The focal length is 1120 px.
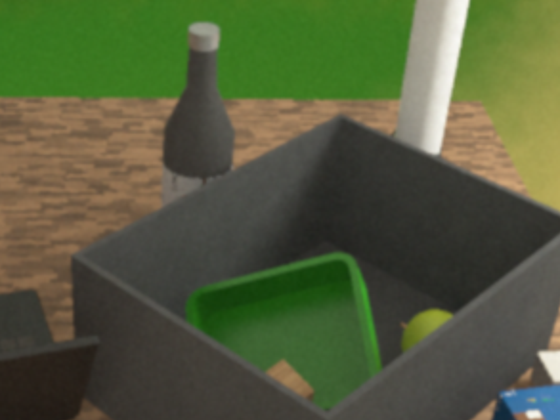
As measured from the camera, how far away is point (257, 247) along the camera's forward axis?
1244 mm

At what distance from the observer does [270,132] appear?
1579 mm

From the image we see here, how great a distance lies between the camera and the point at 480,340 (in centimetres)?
104.2

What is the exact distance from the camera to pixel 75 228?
1345 millimetres

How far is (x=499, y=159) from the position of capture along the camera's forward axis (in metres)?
1.56

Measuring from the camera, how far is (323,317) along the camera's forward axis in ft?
3.62

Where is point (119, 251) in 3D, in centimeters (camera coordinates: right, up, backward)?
(-15.2, -3.9, -105.3)

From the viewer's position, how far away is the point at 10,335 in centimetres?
114.9

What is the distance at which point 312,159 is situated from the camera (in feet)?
4.13

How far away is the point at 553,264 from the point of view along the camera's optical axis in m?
1.10
